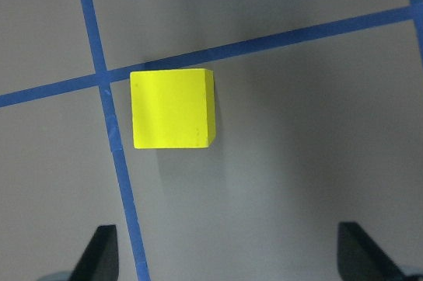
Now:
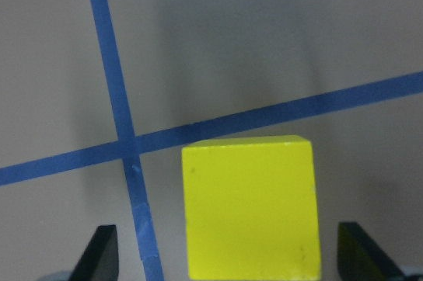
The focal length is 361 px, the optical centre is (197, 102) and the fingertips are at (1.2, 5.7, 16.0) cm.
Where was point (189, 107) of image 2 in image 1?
[144, 51]
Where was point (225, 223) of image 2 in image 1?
[154, 115]
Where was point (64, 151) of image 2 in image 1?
[57, 81]
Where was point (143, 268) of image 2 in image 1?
[112, 157]
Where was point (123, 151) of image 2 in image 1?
[98, 81]
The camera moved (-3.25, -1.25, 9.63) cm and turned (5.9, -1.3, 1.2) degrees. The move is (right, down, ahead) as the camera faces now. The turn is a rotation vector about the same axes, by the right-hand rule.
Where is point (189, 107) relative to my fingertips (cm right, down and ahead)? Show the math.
In image 1: (144, 51)
Lens distortion: small
With the camera's turn undone = (144, 51) rotated by (-5.9, 1.3, -1.2) degrees = (152, 90)
Shift in x = 152 − 189 = -37 px
Pixels from centre = 152 − 197 = -45 px
Depth = (focal length × move right − pixels from centre × move ahead) ÷ shift = (361 × (-3.25) − (-45) × 9.63) ÷ (-37) = (-1173.25 − (-433.35)) ÷ (-37) = -739.9 ÷ (-37) = 20.0 cm
Right of the camera = (x − centre x) × depth ÷ focal length = (189 − 197) × 20.0 ÷ 361 = -0.4 cm
Down from the camera = (y − centre y) × depth ÷ focal length = (107 − 102) × 20.0 ÷ 361 = 0.3 cm
From the fingertips = (right, down, depth) − fingertips = (-0.4, 0.3, 20.0) − (1.2, 5.7, 16.0) = (-1.6, -5.4, 4.0) cm
Between the fingers? no
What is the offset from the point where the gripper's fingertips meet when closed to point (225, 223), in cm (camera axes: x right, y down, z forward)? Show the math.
In image 1: (154, 115)
Lens distortion: small
With the camera's turn undone = (154, 115) rotated by (-5.9, 1.3, -1.2) degrees = (163, 153)
Shift in y = 153 − 223 = -70 px
Pixels from centre = 153 − 102 = 51 px
Depth = (focal length × move down − pixels from centre × move ahead) ÷ shift = (361 × (-1.25) − 51 × 9.63) ÷ (-70) = (-451.25 − 491.13) ÷ (-70) = -942.38 ÷ (-70) = 13.5 cm
Right of the camera = (x − centre x) × depth ÷ focal length = (225 − 197) × 13.5 ÷ 361 = 1.0 cm
Down from the camera = (y − centre y) × depth ÷ focal length = (223 − 102) × 13.5 ÷ 361 = 4.5 cm
From the fingertips = (right, down, depth) − fingertips = (1.0, 4.5, 13.5) − (1.2, 5.7, 16.0) = (-0.2, -1.2, -2.5) cm
Between the fingers? maybe
